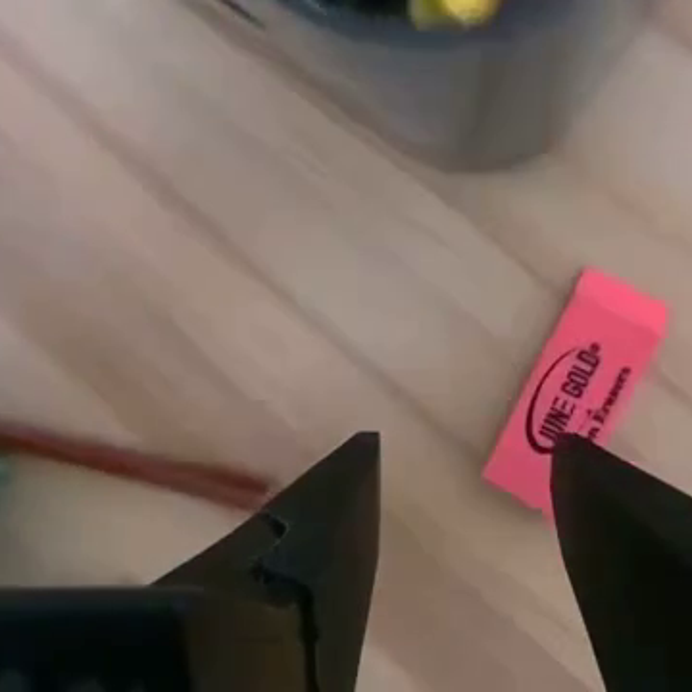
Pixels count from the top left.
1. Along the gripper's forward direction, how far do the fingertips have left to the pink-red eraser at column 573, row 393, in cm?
The pink-red eraser at column 573, row 393 is 2.8 centimetres ahead.
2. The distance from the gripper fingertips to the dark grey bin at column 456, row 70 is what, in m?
Around 0.089 metres, I'd say.
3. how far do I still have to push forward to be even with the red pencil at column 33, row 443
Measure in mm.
Around 43 millimetres forward.
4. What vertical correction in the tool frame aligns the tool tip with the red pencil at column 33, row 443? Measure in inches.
Move the gripper 0.9 inches down.
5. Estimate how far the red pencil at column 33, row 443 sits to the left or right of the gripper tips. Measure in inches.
Around 4.2 inches to the left.
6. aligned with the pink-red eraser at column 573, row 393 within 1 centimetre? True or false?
False
